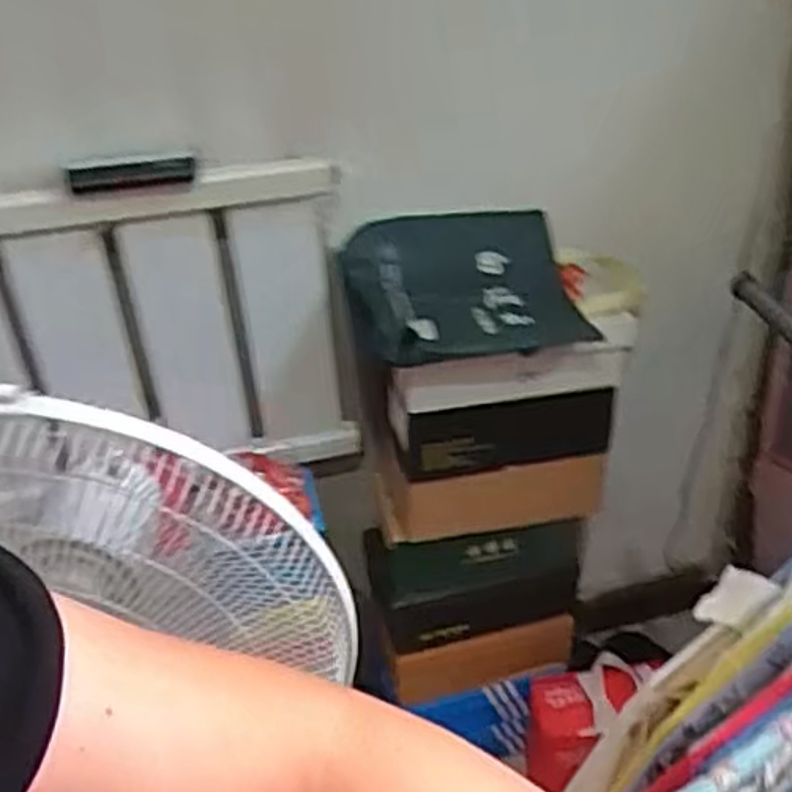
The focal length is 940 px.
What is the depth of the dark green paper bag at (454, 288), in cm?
130.9
